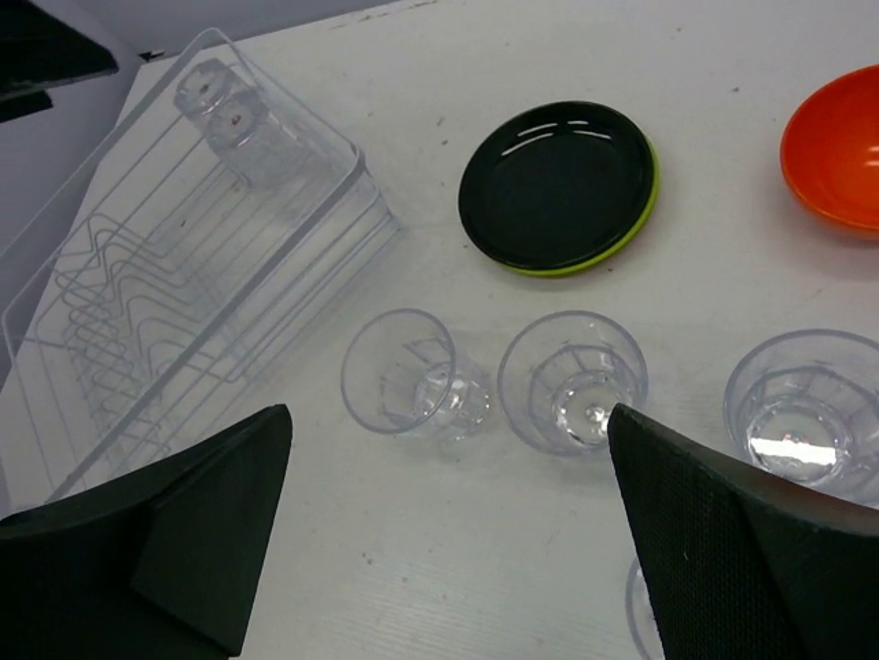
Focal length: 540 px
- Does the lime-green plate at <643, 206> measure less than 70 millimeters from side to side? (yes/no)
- no
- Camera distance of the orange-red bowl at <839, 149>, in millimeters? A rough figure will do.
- 330 millimeters
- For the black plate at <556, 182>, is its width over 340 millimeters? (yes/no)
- no
